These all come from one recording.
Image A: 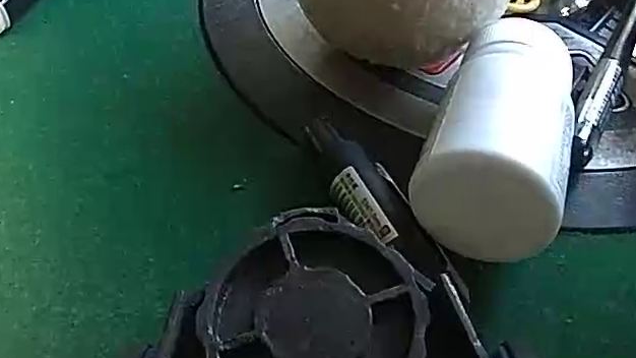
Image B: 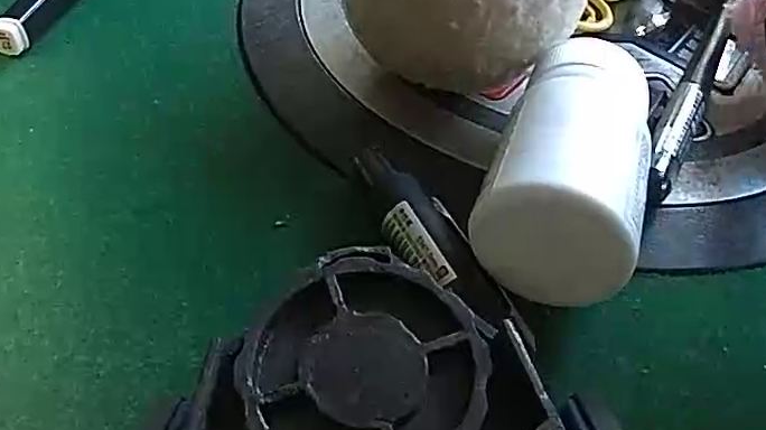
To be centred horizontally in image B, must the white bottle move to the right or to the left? left
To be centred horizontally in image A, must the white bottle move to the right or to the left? left
